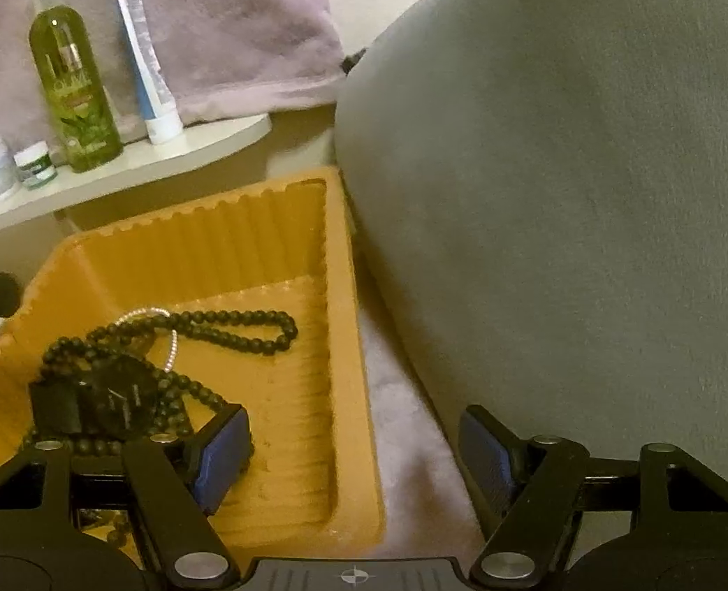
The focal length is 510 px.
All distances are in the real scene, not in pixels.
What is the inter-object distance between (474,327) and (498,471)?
90 mm

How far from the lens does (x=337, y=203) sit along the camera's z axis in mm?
283

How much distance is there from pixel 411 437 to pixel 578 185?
0.13 metres

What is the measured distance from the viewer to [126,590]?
1.91 inches

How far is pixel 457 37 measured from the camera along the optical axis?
0.18 m

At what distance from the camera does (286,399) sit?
25.9cm

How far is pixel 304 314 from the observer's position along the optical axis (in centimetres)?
31.5

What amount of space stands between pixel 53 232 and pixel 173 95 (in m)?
0.19

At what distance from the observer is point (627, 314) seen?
0.13 meters

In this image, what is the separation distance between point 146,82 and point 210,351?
201 mm

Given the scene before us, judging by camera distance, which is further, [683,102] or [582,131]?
[582,131]

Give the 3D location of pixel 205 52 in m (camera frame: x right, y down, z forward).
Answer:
(-0.122, -0.187, 0.359)

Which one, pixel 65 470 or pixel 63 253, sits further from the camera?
pixel 63 253

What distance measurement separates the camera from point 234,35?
1.162ft

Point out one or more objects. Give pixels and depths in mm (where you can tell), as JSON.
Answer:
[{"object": "dark bead necklace", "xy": [244, 327]}, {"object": "green spray bottle", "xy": [73, 86], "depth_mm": 323}, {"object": "black wristwatch", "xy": [121, 394], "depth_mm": 229}, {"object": "tray", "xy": [348, 366], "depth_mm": 174}, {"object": "thin silver chain", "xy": [172, 351]}, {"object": "cream shelf", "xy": [188, 156], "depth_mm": 329}]

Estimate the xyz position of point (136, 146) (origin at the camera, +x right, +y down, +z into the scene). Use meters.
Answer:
(-0.182, -0.119, 0.380)

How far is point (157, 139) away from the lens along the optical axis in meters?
0.36

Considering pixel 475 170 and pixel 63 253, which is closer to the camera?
pixel 475 170
